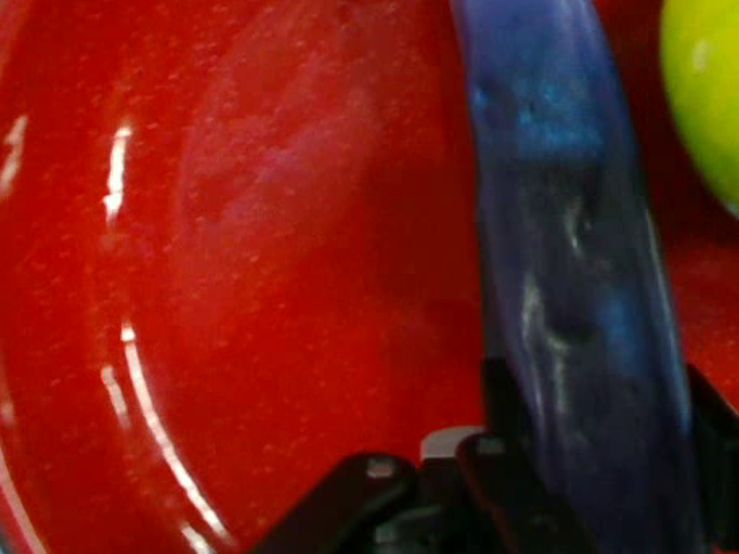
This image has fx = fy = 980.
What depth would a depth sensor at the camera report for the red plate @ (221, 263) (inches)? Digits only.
8.8
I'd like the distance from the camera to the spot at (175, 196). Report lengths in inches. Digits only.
8.8
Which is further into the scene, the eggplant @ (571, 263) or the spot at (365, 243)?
spot at (365, 243)
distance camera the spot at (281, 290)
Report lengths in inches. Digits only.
8.7
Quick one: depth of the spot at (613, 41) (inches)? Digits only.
8.6
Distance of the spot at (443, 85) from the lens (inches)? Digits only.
8.8
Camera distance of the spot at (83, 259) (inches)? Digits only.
8.6
